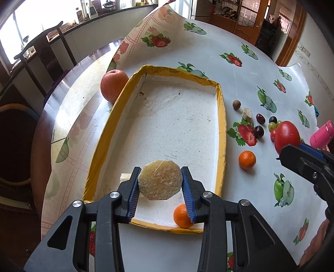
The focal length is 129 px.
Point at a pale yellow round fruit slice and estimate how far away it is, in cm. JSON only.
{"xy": [160, 179], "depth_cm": 9.9}
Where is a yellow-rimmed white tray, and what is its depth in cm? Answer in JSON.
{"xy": [223, 117], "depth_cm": 21.6}
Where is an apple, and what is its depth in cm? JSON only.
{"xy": [113, 85], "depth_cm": 22.9}
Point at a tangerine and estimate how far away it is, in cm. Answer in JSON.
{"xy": [181, 216], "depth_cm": 14.5}
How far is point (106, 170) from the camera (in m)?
0.203
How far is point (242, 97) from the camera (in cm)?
28.5
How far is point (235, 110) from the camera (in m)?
0.271
